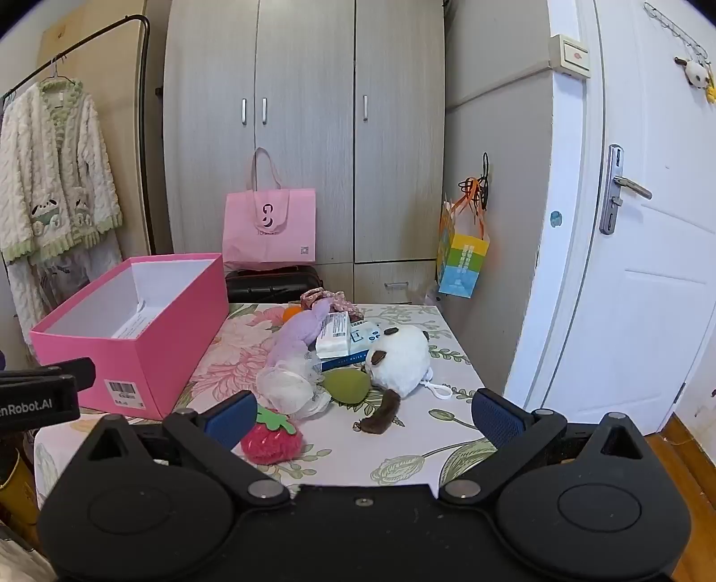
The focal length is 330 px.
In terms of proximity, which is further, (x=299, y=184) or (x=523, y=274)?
(x=299, y=184)

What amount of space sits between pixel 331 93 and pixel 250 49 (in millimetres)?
351

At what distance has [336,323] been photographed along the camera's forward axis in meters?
0.45

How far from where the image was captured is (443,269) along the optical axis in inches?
36.95

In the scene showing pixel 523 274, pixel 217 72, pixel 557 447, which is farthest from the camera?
pixel 217 72

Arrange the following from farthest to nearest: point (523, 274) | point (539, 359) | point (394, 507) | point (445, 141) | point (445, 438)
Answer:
point (445, 141)
point (539, 359)
point (523, 274)
point (445, 438)
point (394, 507)

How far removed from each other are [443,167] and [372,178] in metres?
0.31

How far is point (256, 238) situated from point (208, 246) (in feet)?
0.80

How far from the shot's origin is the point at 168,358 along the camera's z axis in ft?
1.10

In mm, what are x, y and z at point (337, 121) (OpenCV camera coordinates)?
(-89, -685, 1024)

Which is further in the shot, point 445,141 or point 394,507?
point 445,141

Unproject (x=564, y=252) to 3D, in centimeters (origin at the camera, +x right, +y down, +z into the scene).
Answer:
(46.3, -14.8, 65.8)

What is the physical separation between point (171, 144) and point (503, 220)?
1129mm

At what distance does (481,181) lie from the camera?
2.904 ft

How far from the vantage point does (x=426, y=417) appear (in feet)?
1.15

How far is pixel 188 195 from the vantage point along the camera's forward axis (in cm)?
103.3

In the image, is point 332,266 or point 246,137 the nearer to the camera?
point 246,137

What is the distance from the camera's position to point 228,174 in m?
1.03

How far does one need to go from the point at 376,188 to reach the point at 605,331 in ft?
2.98

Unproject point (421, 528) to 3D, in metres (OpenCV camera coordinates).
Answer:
(0.010, 0.035, 0.047)

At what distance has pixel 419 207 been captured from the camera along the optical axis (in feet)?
4.03

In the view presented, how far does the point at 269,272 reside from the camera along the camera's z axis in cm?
110.3

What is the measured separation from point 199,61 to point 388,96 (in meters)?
0.71
